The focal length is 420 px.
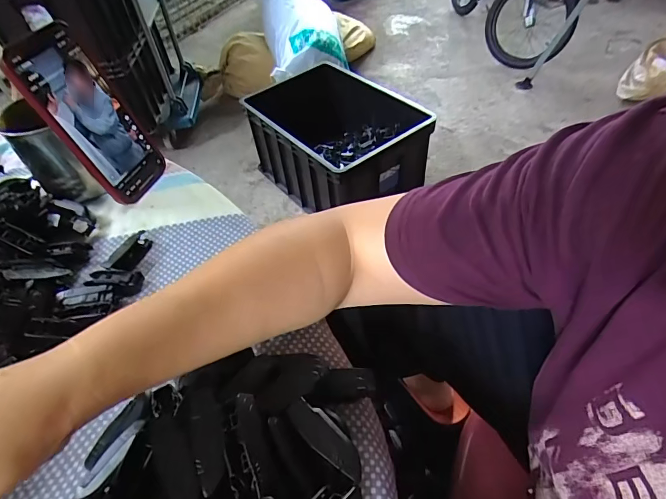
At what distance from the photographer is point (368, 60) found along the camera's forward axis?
8.007ft

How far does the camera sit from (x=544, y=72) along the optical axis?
208.5 centimetres

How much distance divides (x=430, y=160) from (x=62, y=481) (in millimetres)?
1718

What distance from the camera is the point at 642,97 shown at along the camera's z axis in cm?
182.8

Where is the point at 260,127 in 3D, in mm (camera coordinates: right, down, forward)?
(-269, -443, 1515)

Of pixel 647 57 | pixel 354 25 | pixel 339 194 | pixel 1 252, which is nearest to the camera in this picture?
pixel 1 252

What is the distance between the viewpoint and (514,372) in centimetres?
43.7

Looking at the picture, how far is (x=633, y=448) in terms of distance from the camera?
23.1cm

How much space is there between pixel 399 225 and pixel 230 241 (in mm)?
174

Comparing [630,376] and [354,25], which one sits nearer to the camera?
[630,376]

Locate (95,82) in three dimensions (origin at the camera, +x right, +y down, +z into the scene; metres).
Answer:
(-0.232, -0.163, 0.400)

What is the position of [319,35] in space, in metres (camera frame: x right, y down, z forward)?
(-0.072, -1.031, 2.024)

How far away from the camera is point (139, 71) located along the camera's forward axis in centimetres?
178.1

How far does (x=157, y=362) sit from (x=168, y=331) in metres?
0.018

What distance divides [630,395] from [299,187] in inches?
55.33

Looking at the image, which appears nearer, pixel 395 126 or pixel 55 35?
pixel 55 35

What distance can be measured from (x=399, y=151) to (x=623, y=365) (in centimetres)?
117.2

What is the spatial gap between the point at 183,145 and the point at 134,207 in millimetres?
1776

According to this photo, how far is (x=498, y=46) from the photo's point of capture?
227.9 centimetres

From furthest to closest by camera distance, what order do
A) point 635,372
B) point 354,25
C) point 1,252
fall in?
point 354,25, point 1,252, point 635,372

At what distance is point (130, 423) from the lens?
10.10 inches

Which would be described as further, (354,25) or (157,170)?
(354,25)

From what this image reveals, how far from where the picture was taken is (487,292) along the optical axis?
26.7 cm
